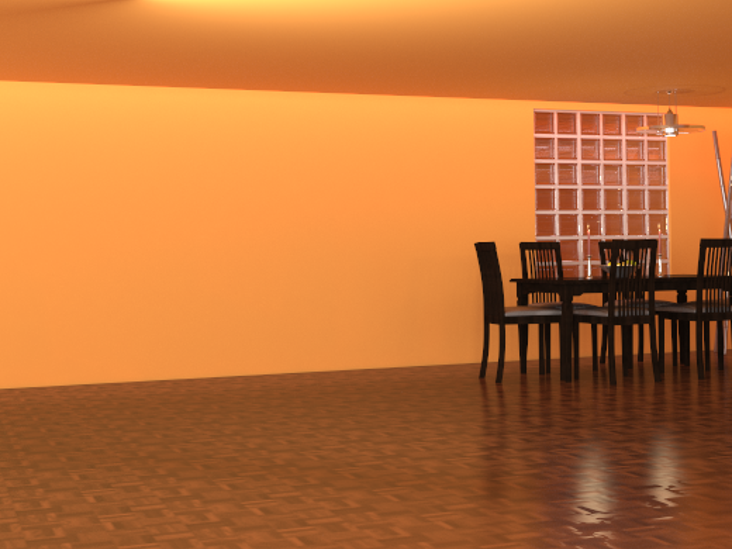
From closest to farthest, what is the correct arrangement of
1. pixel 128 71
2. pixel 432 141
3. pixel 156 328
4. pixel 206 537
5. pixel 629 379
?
pixel 206 537, pixel 128 71, pixel 629 379, pixel 156 328, pixel 432 141

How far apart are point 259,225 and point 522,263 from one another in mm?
1670

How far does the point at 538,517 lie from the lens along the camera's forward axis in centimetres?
352

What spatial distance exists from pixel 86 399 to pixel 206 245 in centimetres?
138

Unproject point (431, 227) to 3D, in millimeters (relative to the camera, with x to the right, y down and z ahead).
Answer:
(433, -312, 8217)

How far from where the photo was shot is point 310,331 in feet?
26.1

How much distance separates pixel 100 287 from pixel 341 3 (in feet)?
10.8

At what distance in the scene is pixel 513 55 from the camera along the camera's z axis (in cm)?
610

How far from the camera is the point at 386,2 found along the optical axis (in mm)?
4773

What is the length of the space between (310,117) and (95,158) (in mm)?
1351

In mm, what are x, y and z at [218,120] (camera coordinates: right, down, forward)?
(-902, -952, 7753)

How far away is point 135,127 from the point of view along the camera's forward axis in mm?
7592

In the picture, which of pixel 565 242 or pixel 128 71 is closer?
pixel 128 71

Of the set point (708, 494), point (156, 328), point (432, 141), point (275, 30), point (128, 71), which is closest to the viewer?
point (708, 494)

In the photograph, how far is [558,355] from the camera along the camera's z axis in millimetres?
8529

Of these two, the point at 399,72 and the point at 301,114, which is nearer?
the point at 399,72

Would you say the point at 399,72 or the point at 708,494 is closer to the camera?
the point at 708,494

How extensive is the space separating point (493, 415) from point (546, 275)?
241cm

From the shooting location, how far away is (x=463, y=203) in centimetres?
829

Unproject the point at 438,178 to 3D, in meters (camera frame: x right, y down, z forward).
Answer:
(0.48, -0.64, 8.23)

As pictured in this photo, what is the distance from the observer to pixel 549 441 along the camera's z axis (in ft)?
16.0

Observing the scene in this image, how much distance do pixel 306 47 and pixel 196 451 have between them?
6.60 ft

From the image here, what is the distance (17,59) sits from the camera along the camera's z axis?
6193 millimetres
